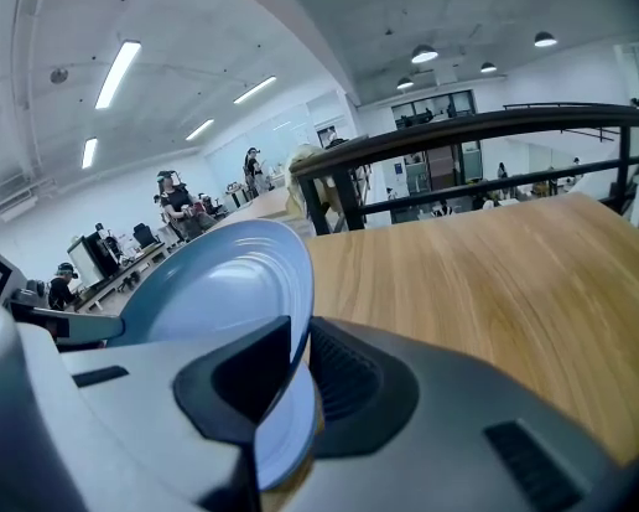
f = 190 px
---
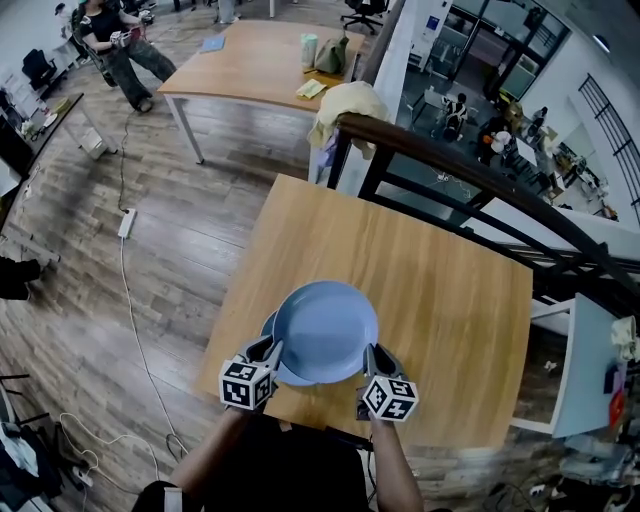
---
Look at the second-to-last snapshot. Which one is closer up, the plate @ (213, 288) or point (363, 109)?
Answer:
The plate @ (213, 288)
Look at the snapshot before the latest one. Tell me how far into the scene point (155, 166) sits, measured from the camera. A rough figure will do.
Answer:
13 ft
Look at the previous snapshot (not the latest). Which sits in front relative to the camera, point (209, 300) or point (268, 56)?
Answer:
Point (209, 300)
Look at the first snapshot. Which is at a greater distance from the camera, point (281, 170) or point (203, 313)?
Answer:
Point (281, 170)
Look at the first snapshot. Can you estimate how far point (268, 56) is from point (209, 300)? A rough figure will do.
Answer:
18 ft
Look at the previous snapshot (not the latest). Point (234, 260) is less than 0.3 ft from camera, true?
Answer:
Nope
